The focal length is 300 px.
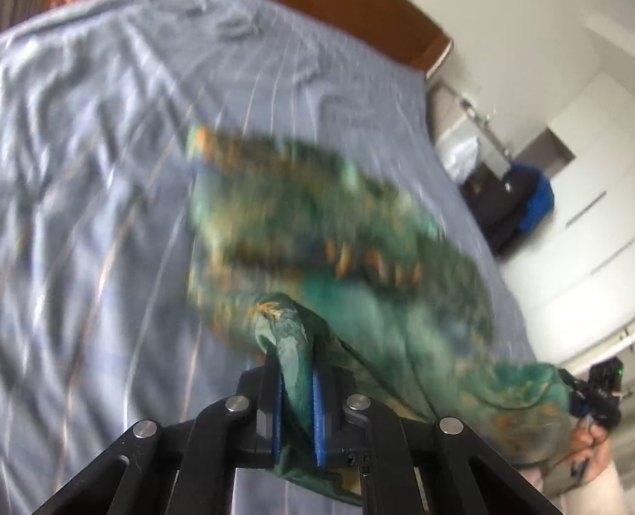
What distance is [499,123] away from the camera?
207.9 cm

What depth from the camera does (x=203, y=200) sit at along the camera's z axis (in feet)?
0.89

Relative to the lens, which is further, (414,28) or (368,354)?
(414,28)

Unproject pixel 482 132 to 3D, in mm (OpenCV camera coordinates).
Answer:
(1100, -823, 1643)

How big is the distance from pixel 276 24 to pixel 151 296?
1363 millimetres

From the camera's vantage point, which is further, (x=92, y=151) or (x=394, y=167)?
(x=394, y=167)

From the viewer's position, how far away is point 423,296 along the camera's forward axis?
1.392 ft

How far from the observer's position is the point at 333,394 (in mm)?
78

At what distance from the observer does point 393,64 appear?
4.946 feet

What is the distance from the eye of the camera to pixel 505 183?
1645 mm

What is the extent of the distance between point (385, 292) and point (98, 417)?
356 mm

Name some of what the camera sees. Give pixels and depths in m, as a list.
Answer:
- striped bed (51, 188): 0.213 m
- green patterned garment (334, 245): 0.346 m

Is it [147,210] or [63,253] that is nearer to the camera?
[63,253]

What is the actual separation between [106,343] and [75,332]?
30 millimetres

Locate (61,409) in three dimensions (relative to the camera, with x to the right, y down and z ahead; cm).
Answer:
(-18.7, 11.2, 13.9)

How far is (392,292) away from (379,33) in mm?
1728

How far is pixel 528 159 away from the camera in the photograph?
90.19 inches

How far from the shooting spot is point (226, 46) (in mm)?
683
